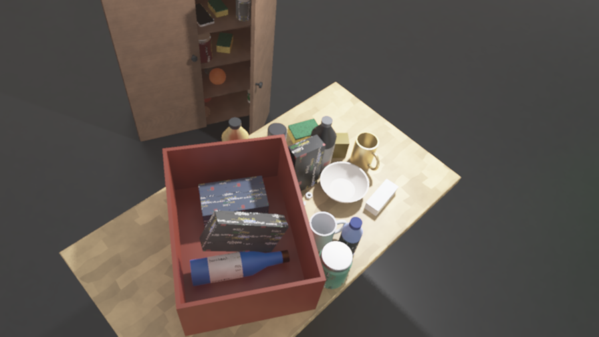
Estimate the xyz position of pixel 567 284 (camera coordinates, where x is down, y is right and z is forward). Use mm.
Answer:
(510, 1181, 2001)

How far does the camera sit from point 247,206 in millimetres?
1142

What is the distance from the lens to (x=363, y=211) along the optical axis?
49.05 inches

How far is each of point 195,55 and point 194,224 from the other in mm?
1029

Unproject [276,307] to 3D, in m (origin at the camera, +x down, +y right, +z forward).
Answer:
(0.305, -0.051, 0.997)

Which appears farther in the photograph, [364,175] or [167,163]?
[364,175]

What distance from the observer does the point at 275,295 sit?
0.937 m

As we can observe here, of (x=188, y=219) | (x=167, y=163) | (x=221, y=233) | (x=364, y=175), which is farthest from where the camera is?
(x=364, y=175)

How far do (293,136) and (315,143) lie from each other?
0.204m

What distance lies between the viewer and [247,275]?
106.8 centimetres

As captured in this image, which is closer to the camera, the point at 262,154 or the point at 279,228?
the point at 279,228

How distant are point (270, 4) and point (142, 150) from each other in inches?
37.41

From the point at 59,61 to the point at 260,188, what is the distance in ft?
6.314

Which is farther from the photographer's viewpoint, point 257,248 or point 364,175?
point 364,175

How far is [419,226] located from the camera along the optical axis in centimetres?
210.6

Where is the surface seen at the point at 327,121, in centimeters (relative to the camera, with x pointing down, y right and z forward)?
(-12.1, 7.1, 116.9)

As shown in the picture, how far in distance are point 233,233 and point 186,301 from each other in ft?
0.660

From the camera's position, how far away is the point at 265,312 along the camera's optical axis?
100.4 cm

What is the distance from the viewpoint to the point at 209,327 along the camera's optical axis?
3.261 feet

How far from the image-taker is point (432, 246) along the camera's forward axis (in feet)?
6.722

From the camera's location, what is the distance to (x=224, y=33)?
7.034ft

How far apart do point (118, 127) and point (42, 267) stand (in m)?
0.771

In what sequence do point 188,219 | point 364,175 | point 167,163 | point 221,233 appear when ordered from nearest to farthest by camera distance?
point 221,233 < point 167,163 < point 188,219 < point 364,175
